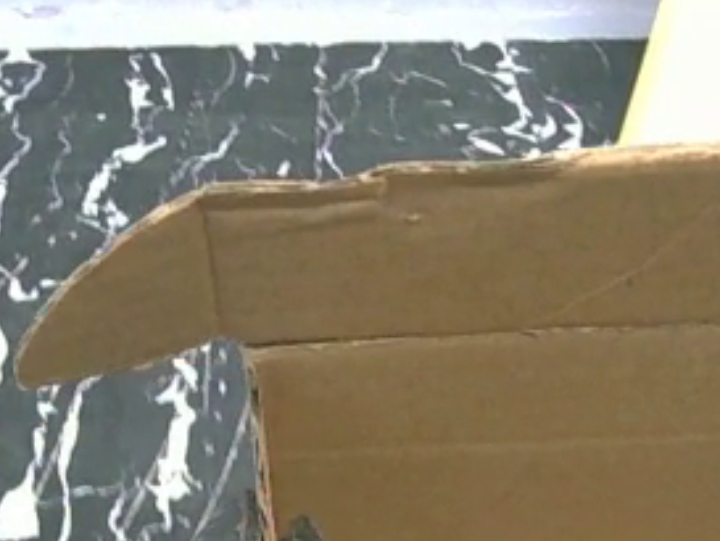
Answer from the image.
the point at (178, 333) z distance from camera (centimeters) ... 13.2
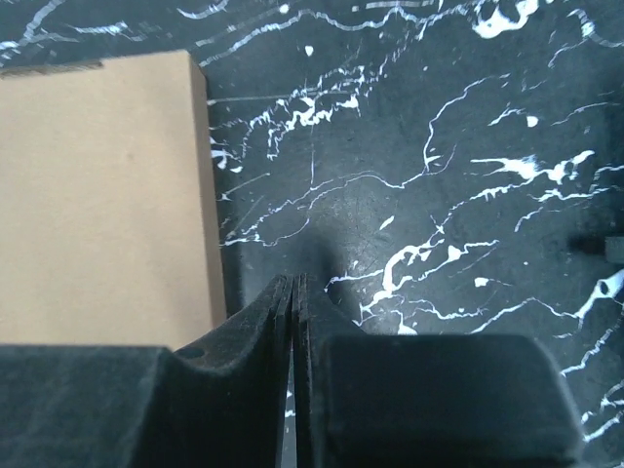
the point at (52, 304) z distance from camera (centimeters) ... 17.7
